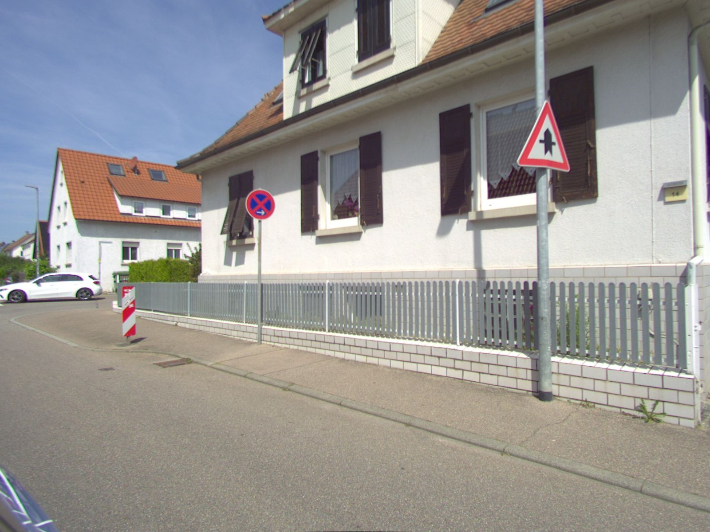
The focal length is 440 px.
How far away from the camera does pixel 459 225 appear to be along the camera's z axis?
7.03 m

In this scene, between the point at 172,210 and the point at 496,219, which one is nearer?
the point at 496,219

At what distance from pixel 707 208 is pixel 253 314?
24.9 ft

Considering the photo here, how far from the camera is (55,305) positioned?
832 inches

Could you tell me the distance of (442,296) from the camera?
6072mm

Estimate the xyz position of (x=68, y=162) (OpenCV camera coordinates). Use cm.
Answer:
(-1945, -685, 3016)

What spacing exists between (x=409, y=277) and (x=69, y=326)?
10.1 m

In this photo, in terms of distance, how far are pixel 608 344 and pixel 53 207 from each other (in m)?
37.4

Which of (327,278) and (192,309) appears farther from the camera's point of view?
(192,309)

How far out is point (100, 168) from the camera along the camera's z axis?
103 feet

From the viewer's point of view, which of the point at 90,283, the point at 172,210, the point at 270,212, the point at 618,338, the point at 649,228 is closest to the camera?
the point at 618,338

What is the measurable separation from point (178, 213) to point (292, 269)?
24.6 metres

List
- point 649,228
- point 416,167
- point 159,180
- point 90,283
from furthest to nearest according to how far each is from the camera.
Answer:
point 159,180 → point 90,283 → point 416,167 → point 649,228

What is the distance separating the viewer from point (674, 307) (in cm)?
423

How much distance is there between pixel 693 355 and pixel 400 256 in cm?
433

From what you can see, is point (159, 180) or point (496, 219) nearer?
point (496, 219)

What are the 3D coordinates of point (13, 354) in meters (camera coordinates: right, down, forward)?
(-6.37, 1.62, 8.34)

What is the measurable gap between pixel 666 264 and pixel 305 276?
6426 mm

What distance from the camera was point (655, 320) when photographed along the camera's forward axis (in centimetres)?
510

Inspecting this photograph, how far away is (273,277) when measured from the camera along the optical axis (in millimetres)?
10283

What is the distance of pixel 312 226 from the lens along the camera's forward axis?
9400 mm

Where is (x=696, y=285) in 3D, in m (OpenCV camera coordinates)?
(3.20, 0.18, 4.12)

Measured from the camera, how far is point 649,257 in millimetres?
5290
